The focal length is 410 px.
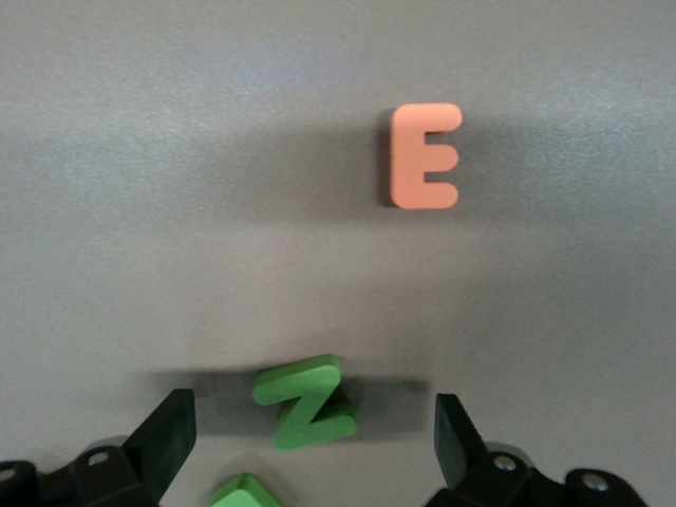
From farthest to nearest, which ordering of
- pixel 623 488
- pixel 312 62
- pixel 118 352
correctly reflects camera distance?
pixel 118 352
pixel 312 62
pixel 623 488

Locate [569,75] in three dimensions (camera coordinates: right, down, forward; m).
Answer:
(0.073, -0.058, 0.129)

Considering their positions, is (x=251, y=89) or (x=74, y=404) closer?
(x=251, y=89)

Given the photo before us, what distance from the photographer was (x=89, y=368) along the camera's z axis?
14.9cm

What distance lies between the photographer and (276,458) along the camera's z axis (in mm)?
159

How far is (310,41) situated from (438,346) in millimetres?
112

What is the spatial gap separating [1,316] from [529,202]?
18.9cm

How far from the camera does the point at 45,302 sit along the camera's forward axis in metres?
0.14

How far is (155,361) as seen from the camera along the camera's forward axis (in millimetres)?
149

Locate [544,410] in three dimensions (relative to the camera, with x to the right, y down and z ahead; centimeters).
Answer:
(7.8, 5.9, 15.6)

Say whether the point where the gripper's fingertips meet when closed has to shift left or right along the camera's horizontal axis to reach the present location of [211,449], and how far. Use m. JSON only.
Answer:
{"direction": "left", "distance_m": 0.040}

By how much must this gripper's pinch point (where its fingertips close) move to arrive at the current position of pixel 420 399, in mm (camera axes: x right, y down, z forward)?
(40, -9, -10)

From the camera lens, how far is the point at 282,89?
5.07 inches

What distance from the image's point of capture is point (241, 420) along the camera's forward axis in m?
0.15

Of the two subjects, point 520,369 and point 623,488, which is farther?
point 520,369

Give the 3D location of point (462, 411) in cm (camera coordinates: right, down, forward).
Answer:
(4.0, 5.0, 13.4)

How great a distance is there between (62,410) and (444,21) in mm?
191

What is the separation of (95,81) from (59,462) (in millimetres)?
142

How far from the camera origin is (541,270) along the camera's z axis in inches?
5.66

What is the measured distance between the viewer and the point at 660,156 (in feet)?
0.45

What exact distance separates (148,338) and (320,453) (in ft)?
0.26

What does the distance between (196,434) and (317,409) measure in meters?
0.05

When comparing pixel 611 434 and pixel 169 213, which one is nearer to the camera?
pixel 169 213

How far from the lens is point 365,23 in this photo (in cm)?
12.5

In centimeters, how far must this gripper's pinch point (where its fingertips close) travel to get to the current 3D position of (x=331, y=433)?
1.7

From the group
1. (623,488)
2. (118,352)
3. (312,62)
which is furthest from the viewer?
(118,352)

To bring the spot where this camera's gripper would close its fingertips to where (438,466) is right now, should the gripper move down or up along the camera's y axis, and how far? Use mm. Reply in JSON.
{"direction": "down", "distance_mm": 20}
